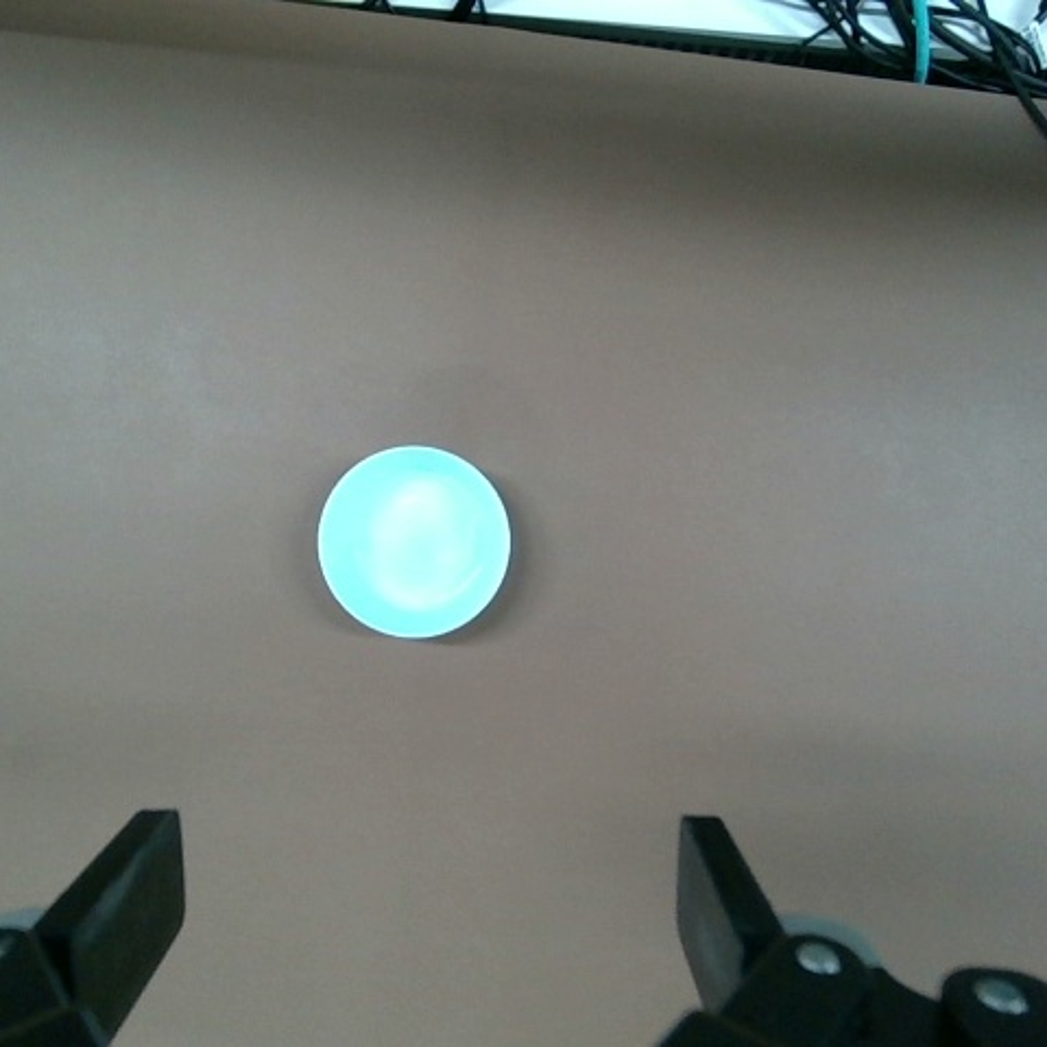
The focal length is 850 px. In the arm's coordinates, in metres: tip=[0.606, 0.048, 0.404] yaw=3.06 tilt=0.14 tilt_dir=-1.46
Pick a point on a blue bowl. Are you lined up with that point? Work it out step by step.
Blue bowl: at (413, 546)
Spot straight below the gripper: (491, 630)
Offset right in the image ≈ -0.051 m
Offset up in the image ≈ 0.058 m
Image right, in the arm's axes = (cos(yaw), sin(yaw)) = (cos(3.06), sin(3.06)) = (-0.997, 0.082)
Image up, in the arm's axes = (-sin(yaw), cos(yaw)) = (-0.082, -0.997)
Move = offset right * image right + offset up * image up = -0.051 * (-0.997, 0.082) + 0.058 * (-0.082, -0.997) = (0.046, -0.062) m
Goal = tip + move = (0.606, 0.048) + (0.046, -0.062) = (0.652, -0.014) m
Distance to move = sqrt(0.046^2 + (-0.062)^2) = 0.077 m
Lined up (within 0.02 m)? 0.077 >= 0.02, so no
